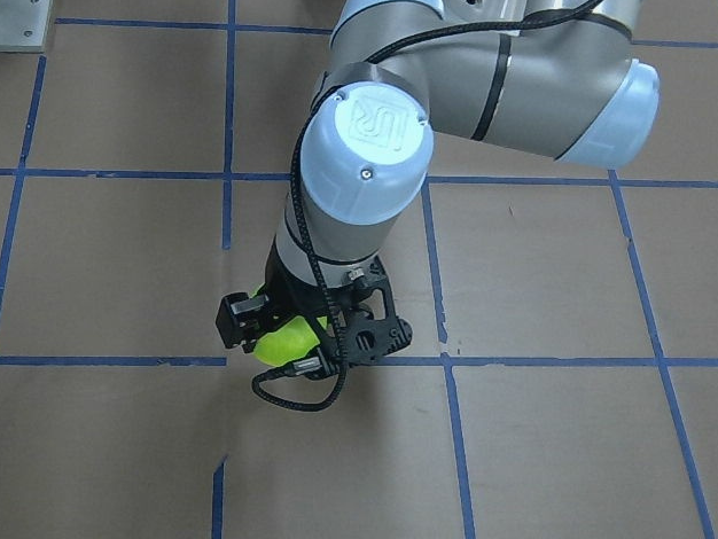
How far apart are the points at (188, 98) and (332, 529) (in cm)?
55.6
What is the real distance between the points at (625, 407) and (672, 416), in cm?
4.8
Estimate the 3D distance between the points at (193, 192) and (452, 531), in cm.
47.2
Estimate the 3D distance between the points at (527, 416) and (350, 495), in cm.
20.7
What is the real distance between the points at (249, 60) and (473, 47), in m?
0.564
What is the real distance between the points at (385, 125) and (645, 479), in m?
0.548
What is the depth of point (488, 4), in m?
1.074
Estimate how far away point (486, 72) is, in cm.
52.9
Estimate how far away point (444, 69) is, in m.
0.531
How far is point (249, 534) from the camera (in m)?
0.766
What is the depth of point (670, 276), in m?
0.928
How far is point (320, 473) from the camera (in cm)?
79.8
